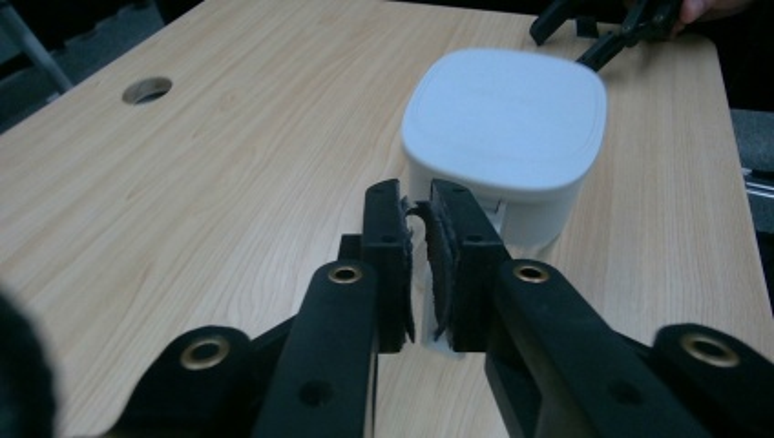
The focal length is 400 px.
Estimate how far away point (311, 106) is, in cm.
36.4
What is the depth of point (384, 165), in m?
0.31
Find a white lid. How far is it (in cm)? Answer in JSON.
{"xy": [506, 112], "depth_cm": 15.6}
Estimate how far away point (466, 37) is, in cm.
42.9
